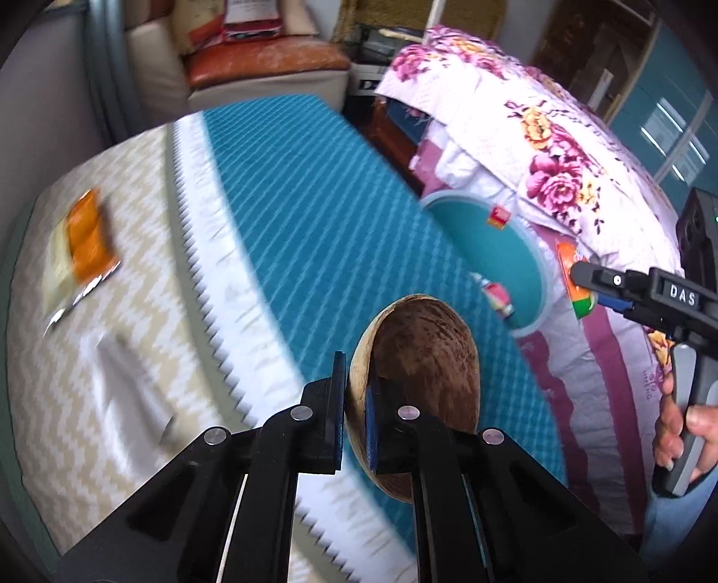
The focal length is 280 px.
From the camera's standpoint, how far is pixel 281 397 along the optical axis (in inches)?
6.61

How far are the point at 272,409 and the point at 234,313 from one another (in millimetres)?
74

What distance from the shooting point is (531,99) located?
41.5cm

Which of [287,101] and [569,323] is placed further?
[569,323]

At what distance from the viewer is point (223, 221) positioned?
22.6 cm

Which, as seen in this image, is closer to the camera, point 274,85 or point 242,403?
point 242,403

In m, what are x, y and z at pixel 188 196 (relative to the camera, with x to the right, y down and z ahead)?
(-0.166, -0.098, 0.235)

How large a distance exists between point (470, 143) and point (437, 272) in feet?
1.349

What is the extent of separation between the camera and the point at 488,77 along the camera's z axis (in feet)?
1.432

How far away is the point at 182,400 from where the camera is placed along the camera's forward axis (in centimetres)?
15.3

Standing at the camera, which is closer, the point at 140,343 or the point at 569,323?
the point at 140,343

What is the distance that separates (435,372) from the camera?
15.1 centimetres

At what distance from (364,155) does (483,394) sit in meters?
0.281

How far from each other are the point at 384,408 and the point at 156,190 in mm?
309

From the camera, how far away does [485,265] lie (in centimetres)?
46.2

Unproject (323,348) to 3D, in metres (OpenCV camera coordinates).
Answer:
(-0.019, 0.039, 0.188)

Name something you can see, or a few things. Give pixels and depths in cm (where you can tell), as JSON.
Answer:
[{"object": "crumpled white tissue", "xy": [130, 390], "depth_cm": 14.5}, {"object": "orange snack wrapper", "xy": [85, 238]}, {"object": "floral quilt", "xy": [552, 180], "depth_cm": 35.9}, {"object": "bin", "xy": [503, 251], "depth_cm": 42.0}]

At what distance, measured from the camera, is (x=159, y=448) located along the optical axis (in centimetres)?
13.3
